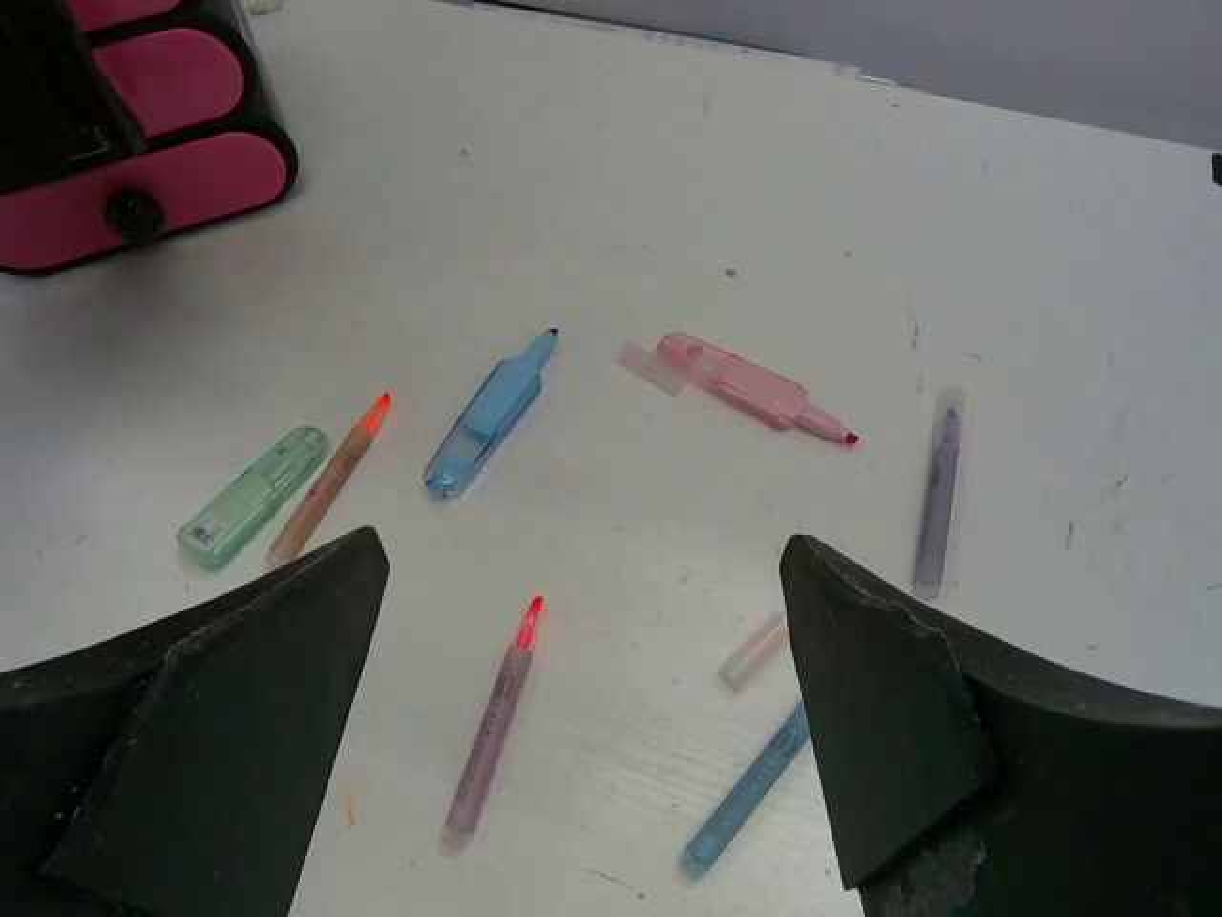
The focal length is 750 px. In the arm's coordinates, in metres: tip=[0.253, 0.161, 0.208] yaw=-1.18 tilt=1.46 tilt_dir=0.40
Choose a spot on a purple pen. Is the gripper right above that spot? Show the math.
Purple pen: pixel (936, 497)
Going straight down, the gripper lands at: (615, 758)
Error right in the image ≈ 0.157 m
Error up in the image ≈ 0.120 m
Image right, in the arm's axes = (cos(yaw), sin(yaw)) = (cos(-1.18), sin(-1.18)) = (0.381, -0.925)
Image up, in the arm's axes = (-sin(yaw), cos(yaw)) = (0.925, 0.381)
Move = error right * image right + error up * image up = 0.157 * (0.381, -0.925) + 0.120 * (0.925, 0.381) = (0.171, -0.100) m
Target = tip + move = (0.253, 0.161) + (0.171, -0.100) = (0.424, 0.061) m
Distance to move = sqrt(0.171^2 + (-0.100)^2) = 0.198 m
Lined up (within 0.02 m)? 0.198 >= 0.02, so no
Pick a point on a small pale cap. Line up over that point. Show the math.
Small pale cap: pixel (753, 648)
Going straight down, the gripper lands at: (615, 758)
Error right in the image ≈ 0.061 m
Error up in the image ≈ 0.046 m
Image right, in the arm's axes = (cos(yaw), sin(yaw)) = (cos(-1.18), sin(-1.18)) = (0.381, -0.925)
Image up, in the arm's axes = (-sin(yaw), cos(yaw)) = (0.925, 0.381)
Move = error right * image right + error up * image up = 0.061 * (0.381, -0.925) + 0.046 * (0.925, 0.381) = (0.066, -0.039) m
Target = tip + move = (0.253, 0.161) + (0.066, -0.039) = (0.319, 0.122) m
Distance to move = sqrt(0.066^2 + (-0.039)^2) = 0.077 m
Lined up to begin with (within 0.02 m)? 0.077 >= 0.02, so no
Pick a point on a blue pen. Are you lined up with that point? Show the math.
Blue pen: pixel (749, 788)
Going straight down, the gripper lands at: (615, 758)
Error right in the image ≈ 0.055 m
Error up in the image ≈ -0.012 m
Image right, in the arm's axes = (cos(yaw), sin(yaw)) = (cos(-1.18), sin(-1.18)) = (0.381, -0.925)
Image up, in the arm's axes = (-sin(yaw), cos(yaw)) = (0.925, 0.381)
Move = error right * image right + error up * image up = 0.055 * (0.381, -0.925) + (-0.012) * (0.925, 0.381) = (0.010, -0.055) m
Target = tip + move = (0.253, 0.161) + (0.010, -0.055) = (0.263, 0.106) m
Distance to move = sqrt(0.010^2 + (-0.055)^2) = 0.056 m
Lined up (within 0.02 m)? 0.056 >= 0.02, so no
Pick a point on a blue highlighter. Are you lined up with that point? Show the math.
Blue highlighter: pixel (485, 415)
Going straight down, the gripper lands at: (615, 758)
Error right in the image ≈ -0.067 m
Error up in the image ≈ 0.164 m
Image right, in the arm's axes = (cos(yaw), sin(yaw)) = (cos(-1.18), sin(-1.18)) = (0.381, -0.925)
Image up, in the arm's axes = (-sin(yaw), cos(yaw)) = (0.925, 0.381)
Move = error right * image right + error up * image up = -0.067 * (0.381, -0.925) + 0.164 * (0.925, 0.381) = (0.126, 0.124) m
Target = tip + move = (0.253, 0.161) + (0.126, 0.124) = (0.379, 0.285) m
Distance to move = sqrt(0.126^2 + 0.124^2) = 0.177 m
Lined up (within 0.02 m)? 0.177 >= 0.02, so no
